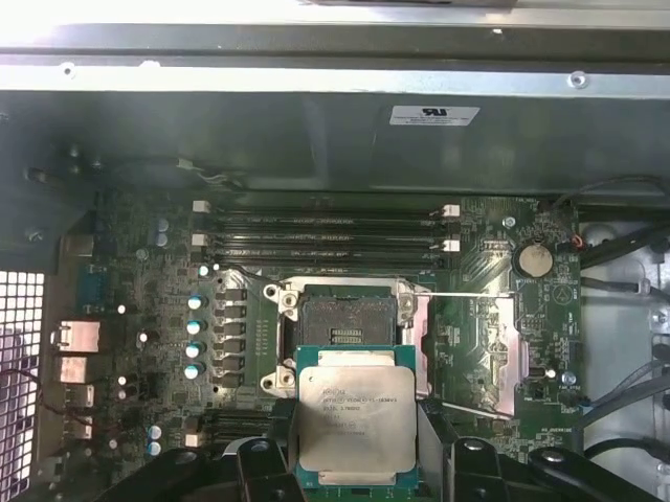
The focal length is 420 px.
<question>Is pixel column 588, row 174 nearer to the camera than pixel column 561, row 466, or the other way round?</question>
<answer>pixel column 561, row 466</answer>
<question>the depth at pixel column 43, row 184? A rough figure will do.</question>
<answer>~18 cm</answer>
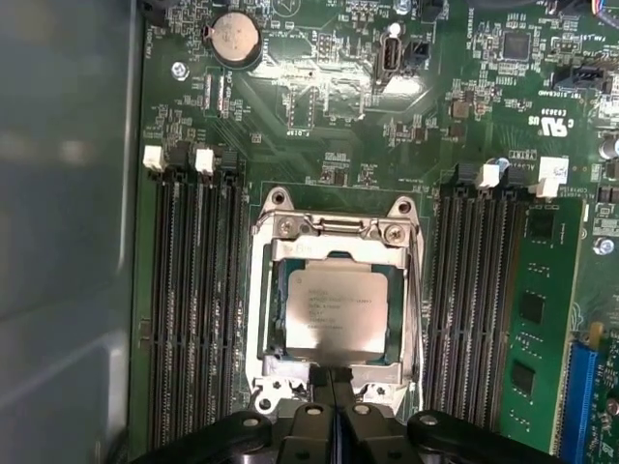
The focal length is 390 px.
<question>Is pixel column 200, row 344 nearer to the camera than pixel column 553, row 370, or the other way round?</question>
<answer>pixel column 553, row 370</answer>
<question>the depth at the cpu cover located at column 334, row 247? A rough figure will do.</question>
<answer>~16 cm</answer>
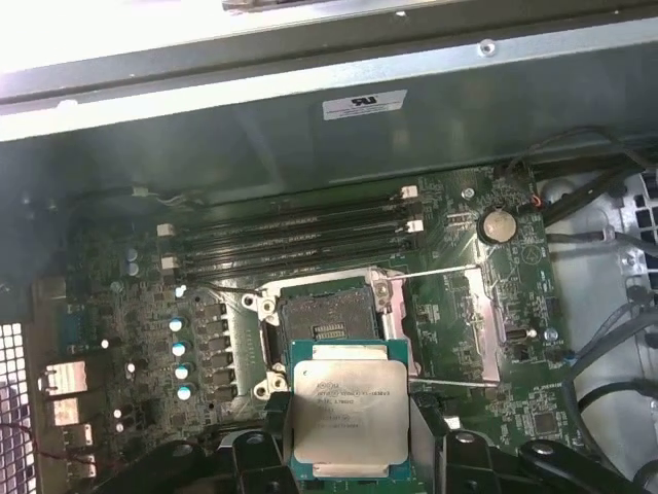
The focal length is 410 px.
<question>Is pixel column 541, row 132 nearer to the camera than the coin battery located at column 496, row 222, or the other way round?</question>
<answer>pixel column 541, row 132</answer>
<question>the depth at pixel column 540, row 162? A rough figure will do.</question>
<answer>~27 cm</answer>
